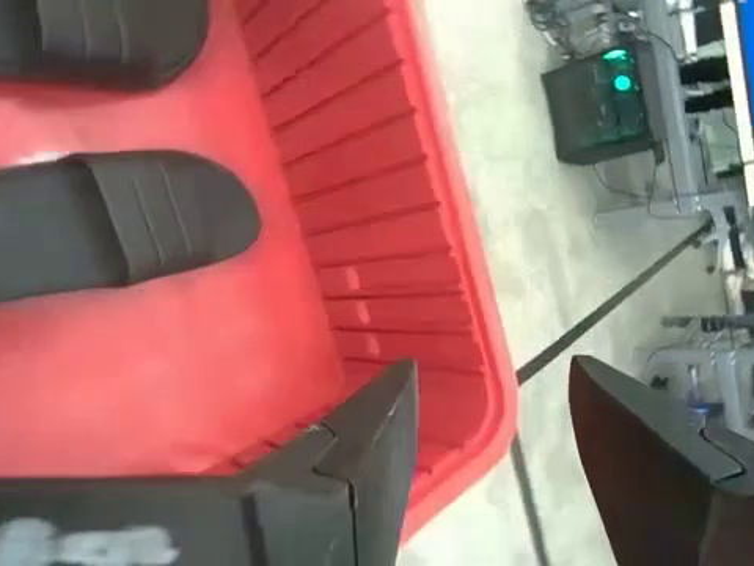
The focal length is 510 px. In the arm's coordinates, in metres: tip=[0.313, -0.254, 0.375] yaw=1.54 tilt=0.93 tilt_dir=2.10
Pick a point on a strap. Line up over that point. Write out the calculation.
Strap: pixel (134, 180)
Where the gripper would land: (61, 338)
Gap right in the picture ≈ 0.024 m
Gap up in the picture ≈ 0.110 m
Picture right, in the arm's axes = (cos(yaw), sin(yaw)) = (cos(1.54), sin(1.54)) = (0.031, 1.000)
Picture up, in the arm's axes = (-sin(yaw), cos(yaw)) = (-1.000, 0.031)
Move = gap right × picture right + gap up × picture up = 0.024 × (0.031, 1.000) + 0.110 × (-1.000, 0.031) = (-0.109, 0.027) m
Target = tip + move = (0.313, -0.254) + (-0.109, 0.027) = (0.204, -0.227) m
Distance to move = √((-0.109)² + 0.027²) = 0.112 m
Lined up before moving (within 0.02 m)? 0.112 ≥ 0.02, so no
